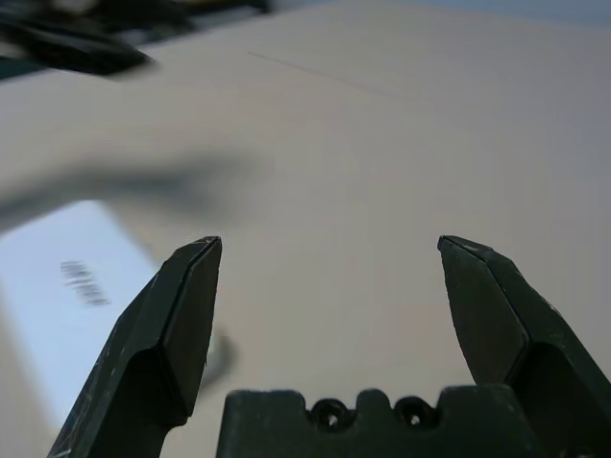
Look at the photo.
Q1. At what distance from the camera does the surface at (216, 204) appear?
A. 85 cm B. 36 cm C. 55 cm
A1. B

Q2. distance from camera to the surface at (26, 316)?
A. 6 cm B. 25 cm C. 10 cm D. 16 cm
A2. B

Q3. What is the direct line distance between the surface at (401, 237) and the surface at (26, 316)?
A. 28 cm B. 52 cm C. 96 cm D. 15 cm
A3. A

